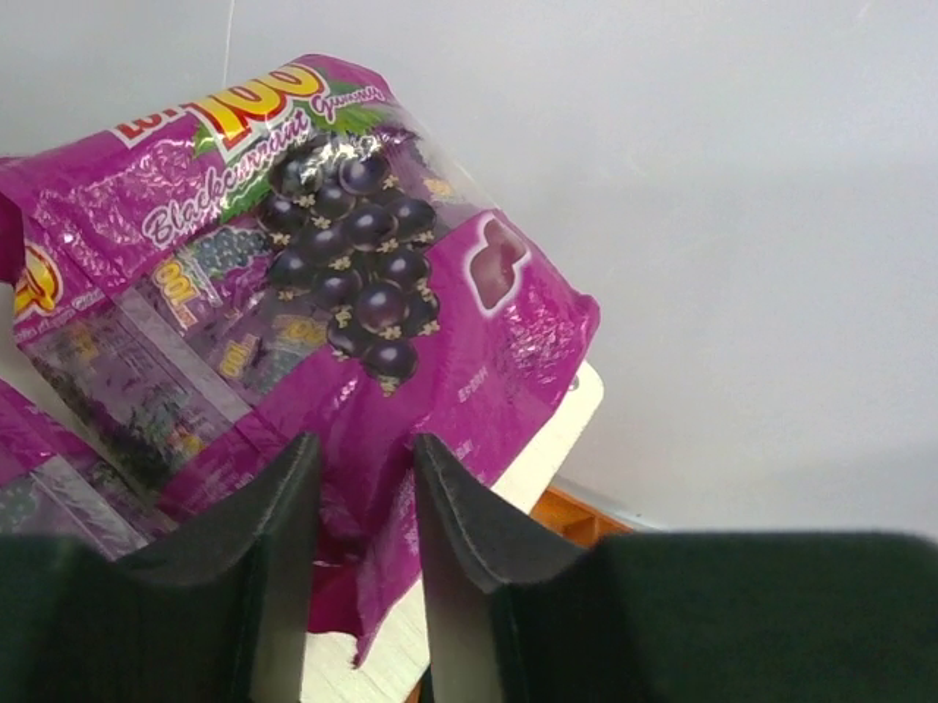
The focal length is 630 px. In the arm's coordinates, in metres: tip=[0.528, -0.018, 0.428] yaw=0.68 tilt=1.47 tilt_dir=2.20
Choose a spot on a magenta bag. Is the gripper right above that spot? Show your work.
Magenta bag: pixel (273, 279)
Spot straight below the gripper: (368, 437)
Error right in the image ≈ -0.026 m
Error up in the image ≈ 0.043 m
Image right, in the arm's axes = (cos(yaw), sin(yaw)) = (cos(0.68), sin(0.68)) = (0.778, 0.629)
Image up, in the arm's axes = (-sin(yaw), cos(yaw)) = (-0.629, 0.778)
Move = error right × image right + error up × image up = -0.026 × (0.778, 0.629) + 0.043 × (-0.629, 0.778) = (-0.047, 0.017) m
New position = tip + move = (0.528, -0.018) + (-0.047, 0.017) = (0.481, -0.001) m
Distance to move = √((-0.047)² + 0.017²) = 0.050 m
Lined up (within 0.02 m)? 0.050 ≥ 0.02, so no
